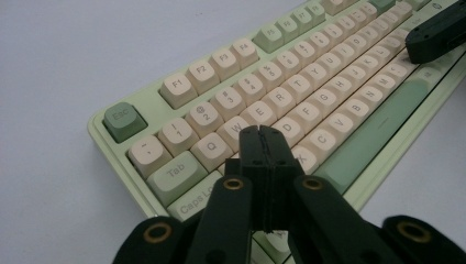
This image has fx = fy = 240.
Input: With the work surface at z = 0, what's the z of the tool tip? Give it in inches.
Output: 1.9
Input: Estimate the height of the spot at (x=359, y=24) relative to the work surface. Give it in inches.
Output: 1.2
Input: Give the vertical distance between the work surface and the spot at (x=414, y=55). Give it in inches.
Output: 1.4
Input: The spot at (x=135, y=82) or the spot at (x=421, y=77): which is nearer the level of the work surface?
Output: spot at (x=135, y=82)
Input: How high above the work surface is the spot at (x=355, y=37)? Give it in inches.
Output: 1.2
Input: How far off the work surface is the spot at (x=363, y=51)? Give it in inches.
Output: 1.0
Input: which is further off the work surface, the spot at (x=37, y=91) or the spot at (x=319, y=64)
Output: spot at (x=319, y=64)
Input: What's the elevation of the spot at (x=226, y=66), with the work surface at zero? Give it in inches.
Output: 1.4
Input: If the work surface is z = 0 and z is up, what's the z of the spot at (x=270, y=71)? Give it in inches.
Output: 1.4
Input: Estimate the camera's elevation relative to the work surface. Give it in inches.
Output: 5.8
